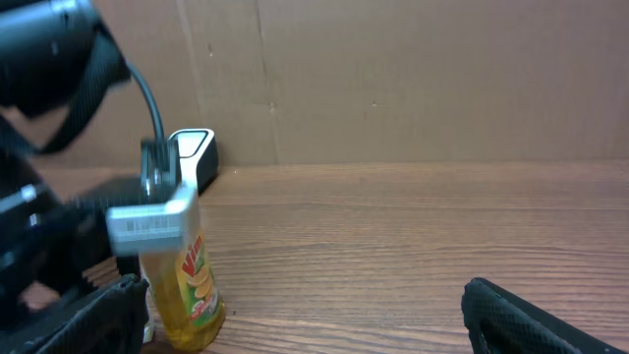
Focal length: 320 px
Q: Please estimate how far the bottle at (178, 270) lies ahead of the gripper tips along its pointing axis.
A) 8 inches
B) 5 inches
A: B
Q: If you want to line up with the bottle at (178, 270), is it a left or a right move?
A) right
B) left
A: B
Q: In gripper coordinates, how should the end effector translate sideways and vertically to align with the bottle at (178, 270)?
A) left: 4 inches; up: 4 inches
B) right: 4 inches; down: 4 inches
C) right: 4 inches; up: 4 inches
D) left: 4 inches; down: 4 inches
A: D
